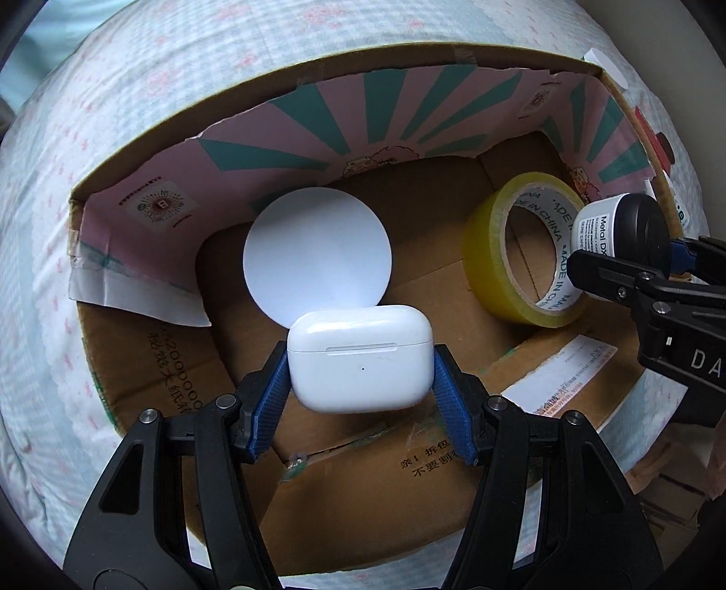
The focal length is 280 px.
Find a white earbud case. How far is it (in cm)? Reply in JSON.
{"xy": [366, 359], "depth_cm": 9.7}
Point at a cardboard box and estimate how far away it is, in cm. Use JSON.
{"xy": [359, 504], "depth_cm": 9.0}
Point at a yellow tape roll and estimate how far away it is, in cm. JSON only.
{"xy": [540, 193], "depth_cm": 14.8}
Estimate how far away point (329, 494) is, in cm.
10.3
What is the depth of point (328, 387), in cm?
9.7
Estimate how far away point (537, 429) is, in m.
0.06
